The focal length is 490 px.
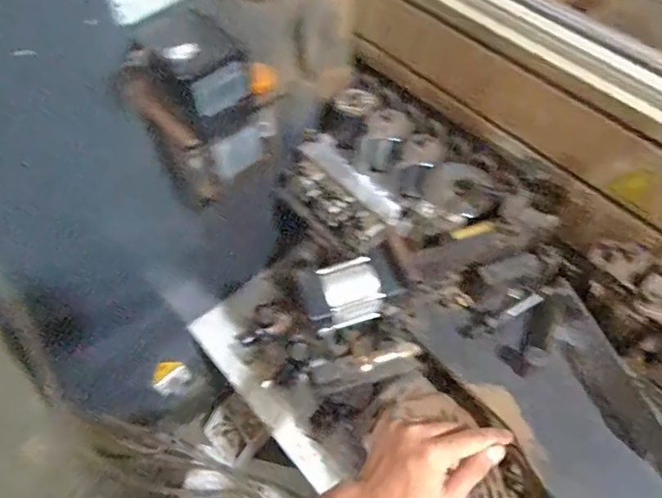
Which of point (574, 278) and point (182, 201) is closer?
point (574, 278)

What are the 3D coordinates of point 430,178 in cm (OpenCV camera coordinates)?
(15.0, -10.6, 75.6)

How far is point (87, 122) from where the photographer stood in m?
0.637

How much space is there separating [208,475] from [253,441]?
16.1 centimetres

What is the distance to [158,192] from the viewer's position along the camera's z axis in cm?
81.4

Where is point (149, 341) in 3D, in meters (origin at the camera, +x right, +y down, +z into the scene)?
(-0.370, 0.188, 0.975)

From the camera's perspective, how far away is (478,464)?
440 mm

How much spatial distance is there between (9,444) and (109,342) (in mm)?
910

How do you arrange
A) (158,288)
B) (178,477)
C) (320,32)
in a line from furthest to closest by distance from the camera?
(178,477), (158,288), (320,32)

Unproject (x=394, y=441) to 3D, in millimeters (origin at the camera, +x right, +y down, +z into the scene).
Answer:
(59, 180, 456)

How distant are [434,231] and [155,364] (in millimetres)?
646

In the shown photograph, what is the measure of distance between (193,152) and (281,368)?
0.514 meters

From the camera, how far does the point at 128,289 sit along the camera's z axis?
0.896 meters

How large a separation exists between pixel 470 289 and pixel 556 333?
0.121 meters

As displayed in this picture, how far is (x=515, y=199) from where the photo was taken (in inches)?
25.63

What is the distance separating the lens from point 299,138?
0.864 m

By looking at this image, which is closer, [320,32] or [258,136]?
[258,136]

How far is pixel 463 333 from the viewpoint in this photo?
658 mm

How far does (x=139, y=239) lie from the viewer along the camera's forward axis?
0.852 m

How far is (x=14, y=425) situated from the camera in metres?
1.487

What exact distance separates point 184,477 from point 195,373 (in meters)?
0.413

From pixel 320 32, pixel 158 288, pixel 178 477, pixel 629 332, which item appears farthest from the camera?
pixel 178 477

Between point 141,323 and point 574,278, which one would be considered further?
point 141,323
